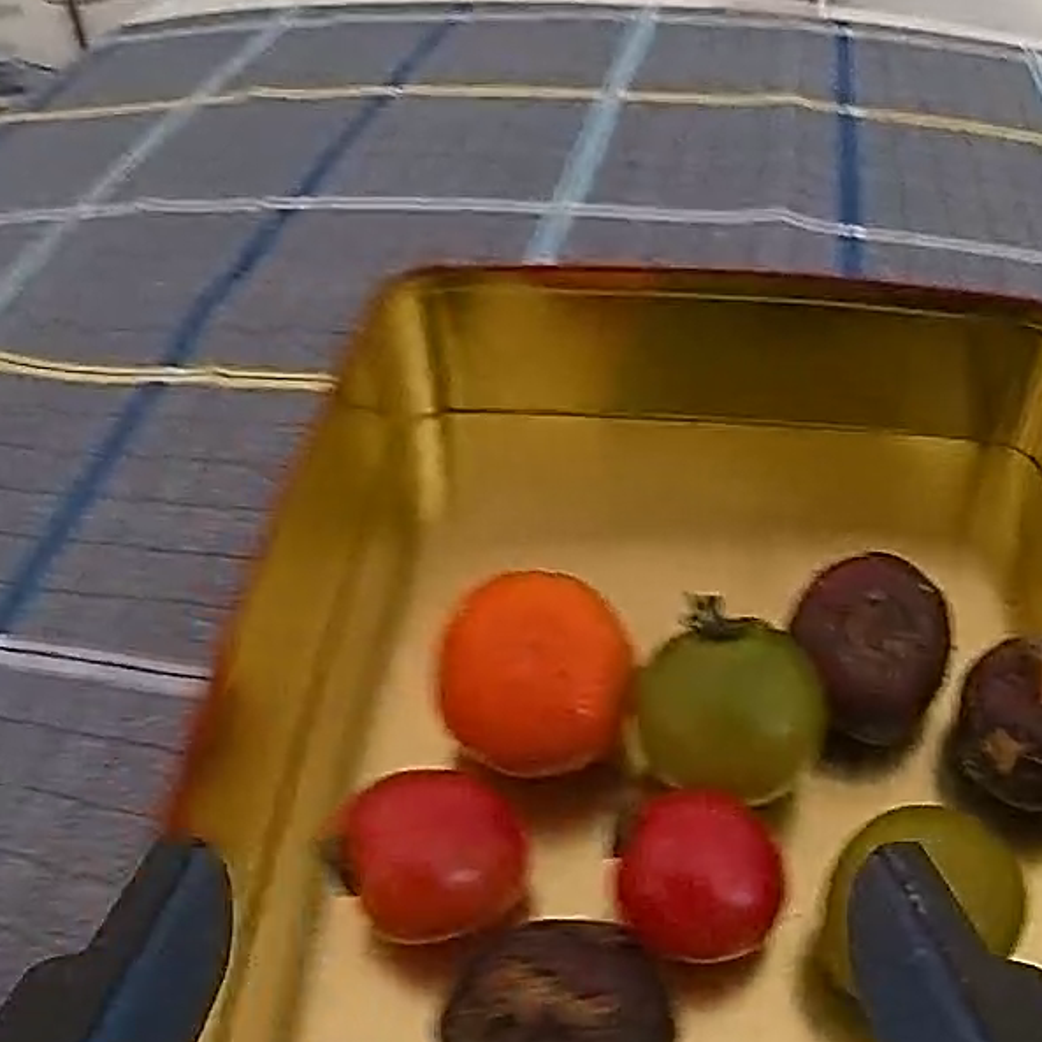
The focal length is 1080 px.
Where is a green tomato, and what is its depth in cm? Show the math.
Position in the image: (728, 700)
Opposite edges: (643, 671), (820, 749)
Size in pixels = √((820 - 643)² + (749 - 671)²) = 193 px
Real size ≈ 3.6 cm
Distance from the camera = focal length × real size / size in pixels = 1080 × 3.6 / 193 = 20.1 cm
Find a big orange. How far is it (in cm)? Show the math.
Position in the image: (533, 668)
Opposite edges: (535, 571), (535, 775)
Size in pixels = 775 - 571 = 204 px
Real size ≈ 3.9 cm
Distance from the camera = focal length × real size / size in pixels = 1080 × 3.9 / 204 = 20.6 cm
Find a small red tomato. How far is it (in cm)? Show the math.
Position in the image: (700, 867)
Opposite edges: (699, 791), (699, 962)
Size in pixels = 962 - 791 = 171 px
Real size ≈ 3.0 cm
Distance from the camera = focal length × real size / size in pixels = 1080 × 3.0 / 171 = 18.9 cm
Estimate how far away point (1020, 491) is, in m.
0.265
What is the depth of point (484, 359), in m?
0.276
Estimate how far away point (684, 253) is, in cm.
35.0
